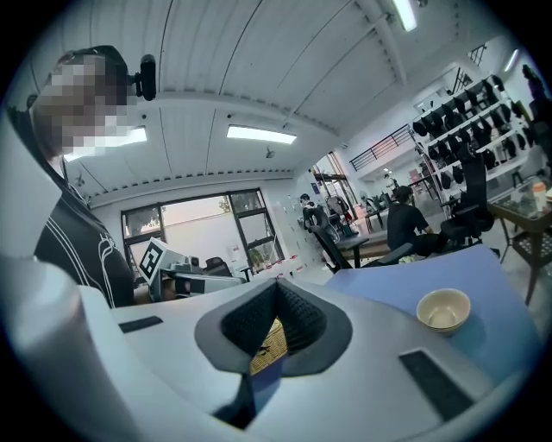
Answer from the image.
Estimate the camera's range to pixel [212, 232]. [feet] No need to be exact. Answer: 10 feet
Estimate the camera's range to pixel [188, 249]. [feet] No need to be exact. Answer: 8 feet
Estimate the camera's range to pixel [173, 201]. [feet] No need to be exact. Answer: 9 feet
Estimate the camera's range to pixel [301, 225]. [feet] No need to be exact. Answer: 11 feet
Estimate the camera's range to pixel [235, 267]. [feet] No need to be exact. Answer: 8 feet
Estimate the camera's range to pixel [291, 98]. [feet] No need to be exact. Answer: 5 feet
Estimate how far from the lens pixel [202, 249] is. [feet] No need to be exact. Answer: 9 feet
